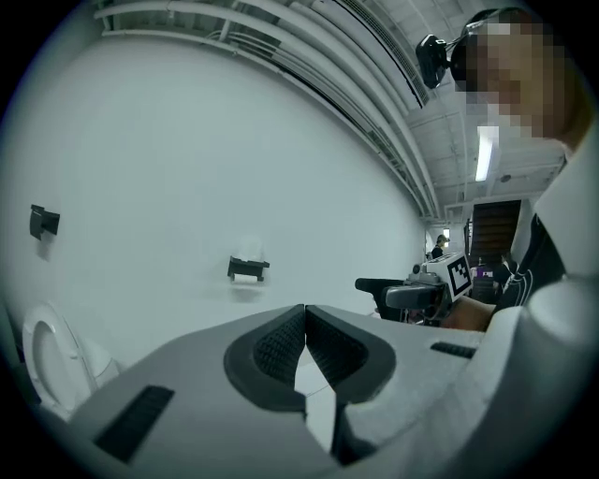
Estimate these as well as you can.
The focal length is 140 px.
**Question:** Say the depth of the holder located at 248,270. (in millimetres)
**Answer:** 657 mm

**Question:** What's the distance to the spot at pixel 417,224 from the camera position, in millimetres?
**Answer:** 2698 mm

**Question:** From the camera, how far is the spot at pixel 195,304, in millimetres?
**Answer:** 505 mm

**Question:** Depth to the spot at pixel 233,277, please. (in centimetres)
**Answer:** 57.3 cm

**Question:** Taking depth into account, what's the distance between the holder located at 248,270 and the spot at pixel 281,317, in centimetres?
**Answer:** 62.8 cm

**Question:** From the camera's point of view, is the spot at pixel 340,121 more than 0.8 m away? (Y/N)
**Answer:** Y

